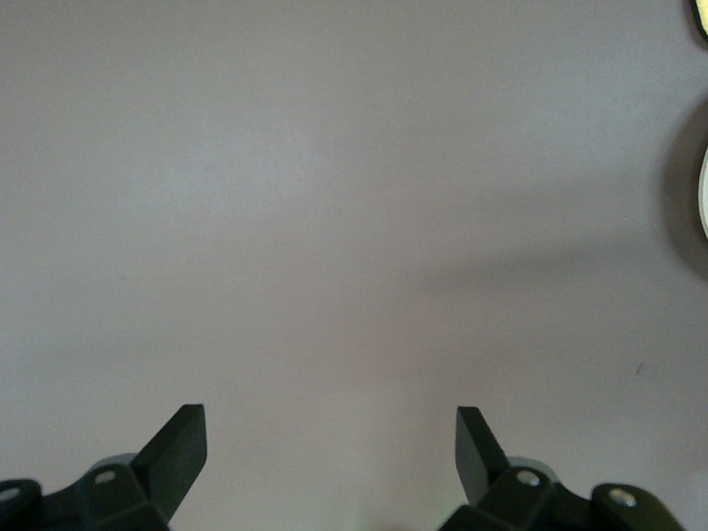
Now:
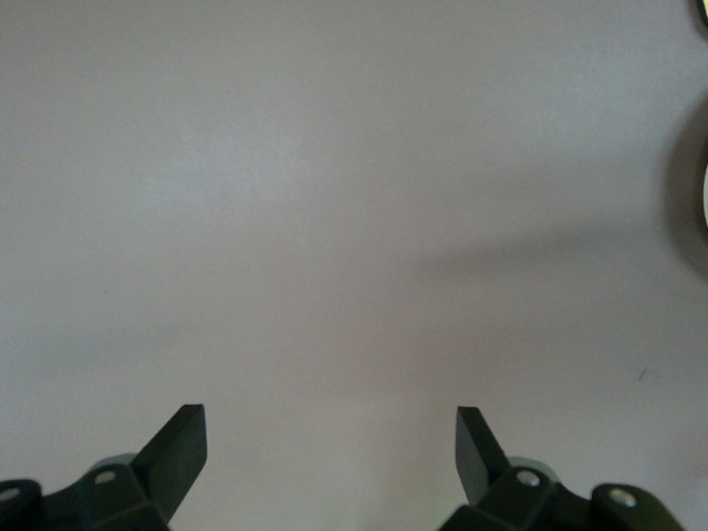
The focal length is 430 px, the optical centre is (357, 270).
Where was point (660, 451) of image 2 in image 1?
[657, 445]
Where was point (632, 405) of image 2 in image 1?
[629, 399]
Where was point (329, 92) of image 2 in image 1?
[342, 90]
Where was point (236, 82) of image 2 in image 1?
[254, 79]
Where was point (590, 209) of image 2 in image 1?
[590, 207]
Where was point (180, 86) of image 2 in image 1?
[201, 83]
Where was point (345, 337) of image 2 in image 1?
[352, 327]
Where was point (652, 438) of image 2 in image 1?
[649, 432]
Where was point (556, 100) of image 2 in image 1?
[559, 101]
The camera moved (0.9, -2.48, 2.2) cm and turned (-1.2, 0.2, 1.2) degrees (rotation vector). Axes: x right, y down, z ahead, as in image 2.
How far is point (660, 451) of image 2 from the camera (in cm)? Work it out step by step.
Same point in image 1: (657, 445)
Lens distortion: small
With the camera's turn undone = (657, 445) rotated by (1.2, -0.2, -1.2) degrees = (656, 428)
Disparity in y = 428 - 451 = -23 px
Pixels from centre = 428 - 270 = 158 px
Depth = (focal length × move down - pixels from centre × move ahead) / disparity = (430 × (-2.48) - 158 × 2.2) / (-23) = (-1066.4 - 347.6) / (-23) = -1414 / (-23) = 61.5 cm
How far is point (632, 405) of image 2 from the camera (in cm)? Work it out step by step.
Same point in image 1: (629, 399)
Lens distortion: small
With the camera's turn undone = (629, 399) rotated by (1.2, -0.2, -1.2) degrees = (628, 383)
Disparity in y = 383 - 405 = -22 px
Pixels from centre = 383 - 270 = 113 px
Depth = (focal length × move down - pixels from centre × move ahead) / disparity = (430 × (-2.48) - 113 × 2.2) / (-22) = (-1066.4 - 248.6) / (-22) = -1315 / (-22) = 59.8 cm
